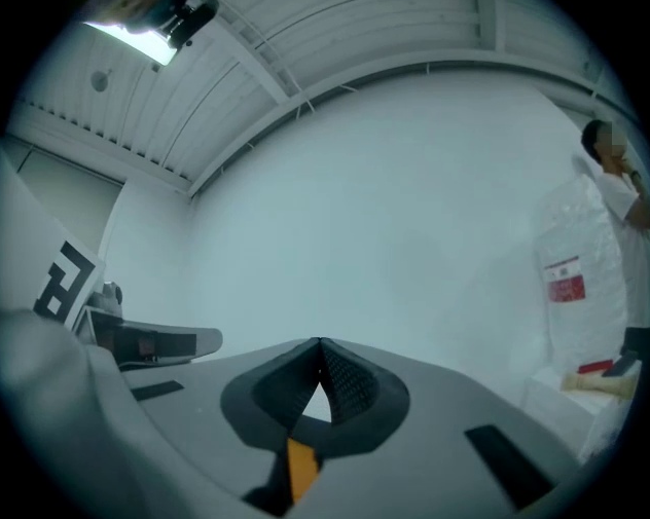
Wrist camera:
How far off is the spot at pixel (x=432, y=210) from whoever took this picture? About 486 millimetres.
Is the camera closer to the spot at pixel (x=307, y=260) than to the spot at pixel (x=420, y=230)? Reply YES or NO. NO.
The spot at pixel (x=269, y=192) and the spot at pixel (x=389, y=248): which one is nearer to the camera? The spot at pixel (x=389, y=248).
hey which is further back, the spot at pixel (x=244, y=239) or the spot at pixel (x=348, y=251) The spot at pixel (x=244, y=239).
